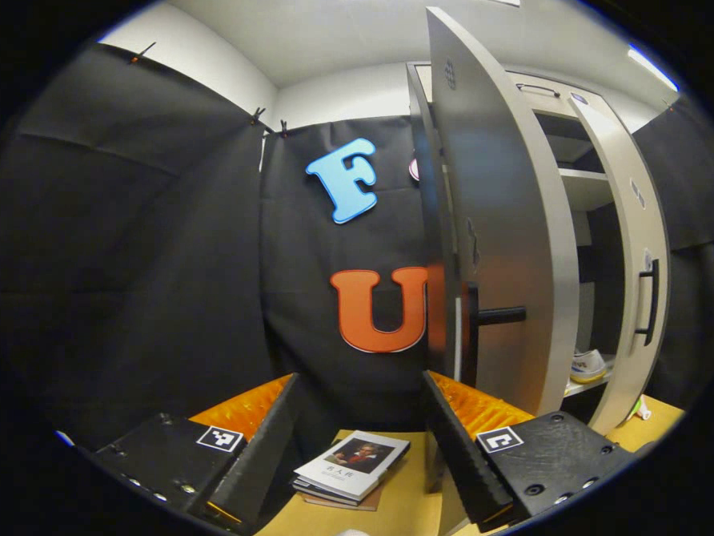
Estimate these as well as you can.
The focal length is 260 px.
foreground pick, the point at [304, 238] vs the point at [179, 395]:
point at [179, 395]
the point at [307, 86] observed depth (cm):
117.0
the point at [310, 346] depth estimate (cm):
78.2
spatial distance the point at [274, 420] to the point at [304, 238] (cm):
76.2
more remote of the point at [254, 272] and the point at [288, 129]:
point at [288, 129]
